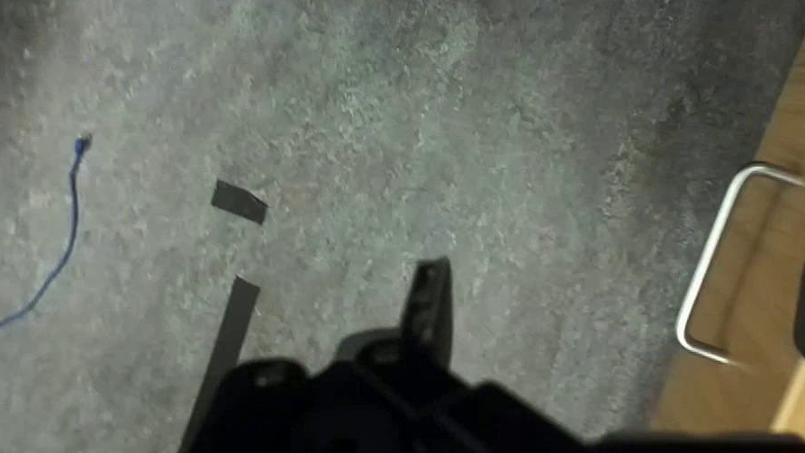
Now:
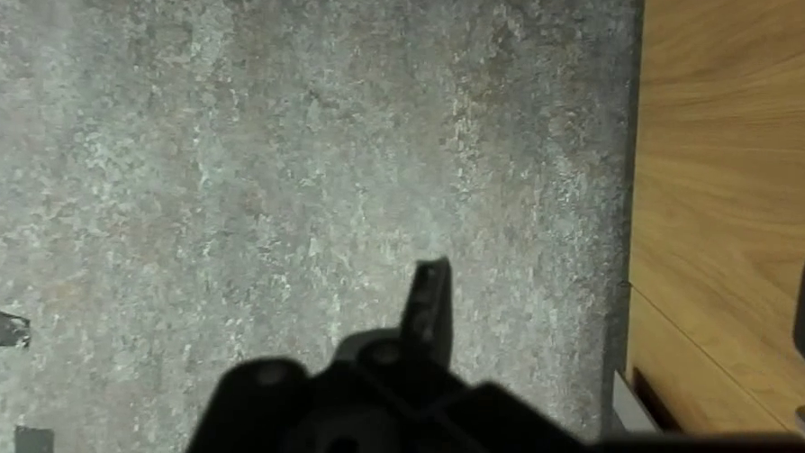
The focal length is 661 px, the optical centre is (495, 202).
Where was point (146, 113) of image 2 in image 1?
[394, 85]
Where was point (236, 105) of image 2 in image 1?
[459, 99]
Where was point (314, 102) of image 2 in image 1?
[517, 113]
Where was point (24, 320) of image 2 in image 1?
[265, 204]
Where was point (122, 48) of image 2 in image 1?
[392, 32]
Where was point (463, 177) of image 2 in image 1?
[609, 204]
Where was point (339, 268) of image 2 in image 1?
[495, 241]
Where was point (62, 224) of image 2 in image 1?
[311, 145]
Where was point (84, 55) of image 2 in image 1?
[364, 30]
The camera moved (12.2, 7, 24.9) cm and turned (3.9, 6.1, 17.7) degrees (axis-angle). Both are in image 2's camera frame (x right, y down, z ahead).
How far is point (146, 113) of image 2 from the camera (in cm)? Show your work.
Match in image 1: (394, 85)
Lens distortion: small
With the camera's turn undone = (394, 85) rotated by (-3.9, -6.1, -17.7) degrees = (298, 176)
Disparity in x = 298 - 146 = 152 px
Pixels from centre = 298 - 495 = -197 px
Depth = (focal length * move right - pixels from centre * move ahead) / disparity = (661 * 12.2 - (-197) * 24.9) / 152 = (8064.2 - (-4905.3)) / 152 = 12969.5 / 152 = 85.3 cm
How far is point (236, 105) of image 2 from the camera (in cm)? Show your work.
Match in image 1: (459, 99)
Lens distortion: small
With the camera's turn undone = (459, 99) rotated by (-3.9, -6.1, -17.7) degrees = (366, 170)
Disparity in x = 366 - 236 = 130 px
Pixels from centre = 366 - 495 = -129 px
Depth = (focal length * move right - pixels from centre * move ahead) / disparity = (661 * 12.2 - (-129) * 24.9) / 130 = (8064.2 - (-3212.1)) / 130 = 11276.3 / 130 = 86.7 cm
